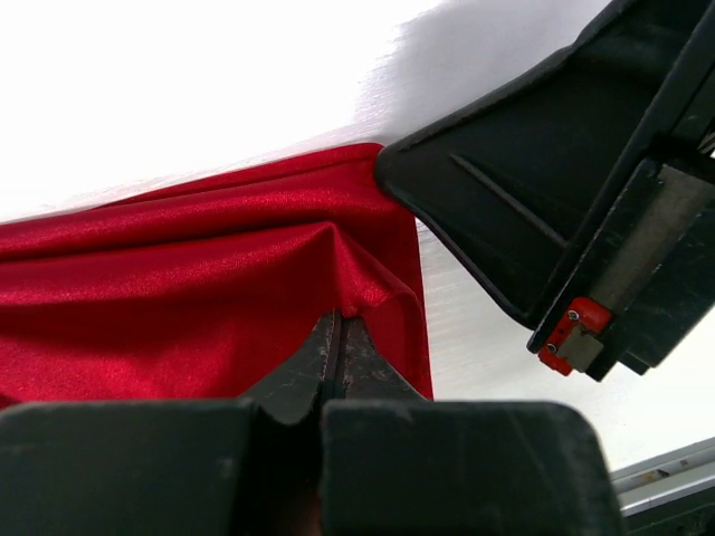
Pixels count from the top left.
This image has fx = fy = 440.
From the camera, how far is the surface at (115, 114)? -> Its depth is about 15.4cm.
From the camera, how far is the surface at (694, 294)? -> Its depth is about 7.6cm.
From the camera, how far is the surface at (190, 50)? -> Its depth is about 15.0cm.
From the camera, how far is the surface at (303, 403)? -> Its depth is about 7.5cm.
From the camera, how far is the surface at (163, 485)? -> Its depth is about 3.0cm.
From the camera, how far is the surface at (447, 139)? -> Its depth is about 12.9cm.
